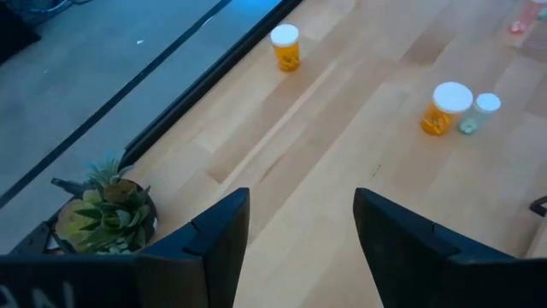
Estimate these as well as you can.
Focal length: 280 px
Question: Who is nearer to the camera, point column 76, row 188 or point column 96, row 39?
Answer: Point column 76, row 188

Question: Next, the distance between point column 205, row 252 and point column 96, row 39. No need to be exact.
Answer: 103 in

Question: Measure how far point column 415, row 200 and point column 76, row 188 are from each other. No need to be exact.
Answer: 19 in

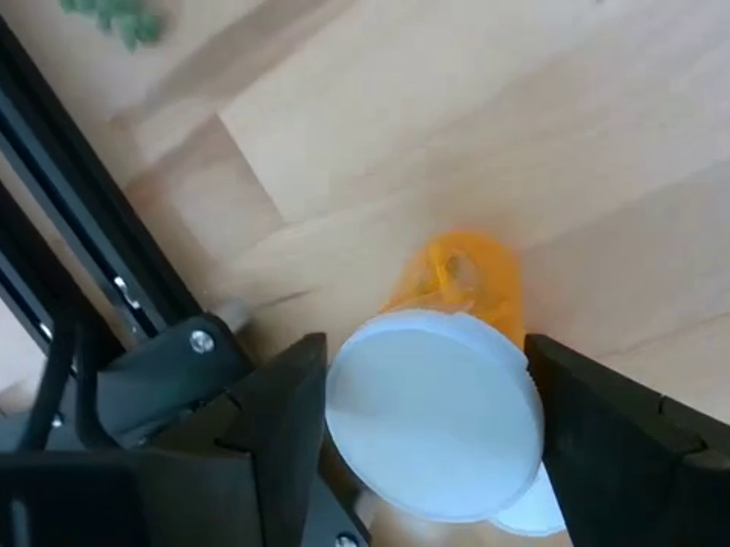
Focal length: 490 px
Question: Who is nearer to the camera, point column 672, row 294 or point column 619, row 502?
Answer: Point column 619, row 502

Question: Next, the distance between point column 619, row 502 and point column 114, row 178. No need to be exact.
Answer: 8 in

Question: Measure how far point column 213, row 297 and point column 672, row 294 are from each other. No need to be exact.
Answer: 7 in

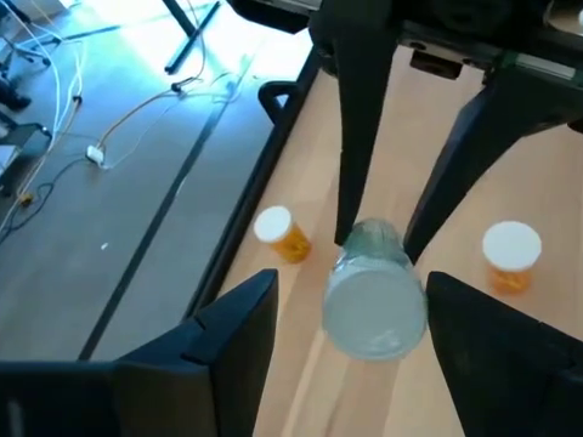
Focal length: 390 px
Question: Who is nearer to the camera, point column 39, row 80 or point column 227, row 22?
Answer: Point column 227, row 22

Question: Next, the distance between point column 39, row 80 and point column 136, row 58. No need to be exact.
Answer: 49 in

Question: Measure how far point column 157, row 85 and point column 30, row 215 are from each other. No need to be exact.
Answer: 47 in

